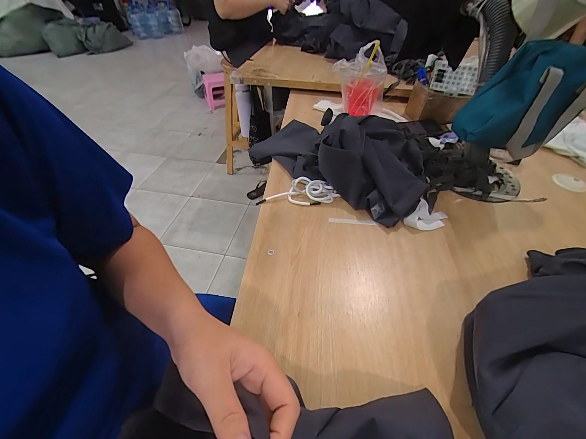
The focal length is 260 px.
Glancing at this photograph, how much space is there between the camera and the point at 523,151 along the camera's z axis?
1.593ft

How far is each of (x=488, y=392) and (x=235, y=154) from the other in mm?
2063

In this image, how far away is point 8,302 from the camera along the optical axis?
0.573 feet

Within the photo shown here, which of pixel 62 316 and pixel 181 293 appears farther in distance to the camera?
pixel 181 293

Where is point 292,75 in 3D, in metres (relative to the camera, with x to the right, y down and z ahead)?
(-0.002, -0.556, 0.996)

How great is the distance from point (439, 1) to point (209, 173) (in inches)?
63.46

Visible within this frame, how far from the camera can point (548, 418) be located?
22.4 cm

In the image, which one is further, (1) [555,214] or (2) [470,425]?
(1) [555,214]

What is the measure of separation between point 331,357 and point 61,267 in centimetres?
31.1

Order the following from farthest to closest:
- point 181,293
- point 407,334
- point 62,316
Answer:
1. point 407,334
2. point 181,293
3. point 62,316

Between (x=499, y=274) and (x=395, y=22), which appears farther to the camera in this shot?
(x=395, y=22)

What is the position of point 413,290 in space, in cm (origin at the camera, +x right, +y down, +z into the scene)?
(19.4, 11.5, 41.6)

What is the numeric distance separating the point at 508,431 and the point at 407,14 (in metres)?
0.78

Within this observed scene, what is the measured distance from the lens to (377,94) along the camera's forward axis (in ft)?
2.65

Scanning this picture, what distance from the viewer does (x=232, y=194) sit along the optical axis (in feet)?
5.74

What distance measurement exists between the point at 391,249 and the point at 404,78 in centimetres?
81.6

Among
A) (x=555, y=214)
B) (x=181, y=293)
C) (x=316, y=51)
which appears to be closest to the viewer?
(x=181, y=293)

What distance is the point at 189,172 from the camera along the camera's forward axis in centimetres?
193.5

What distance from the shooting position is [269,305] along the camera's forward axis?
15.46 inches

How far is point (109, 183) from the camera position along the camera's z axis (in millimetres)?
291

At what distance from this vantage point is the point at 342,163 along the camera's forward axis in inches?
20.67

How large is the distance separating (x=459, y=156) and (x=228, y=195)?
1413 millimetres

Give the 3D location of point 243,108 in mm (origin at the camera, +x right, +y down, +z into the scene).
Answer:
(-247, -551, 1280)
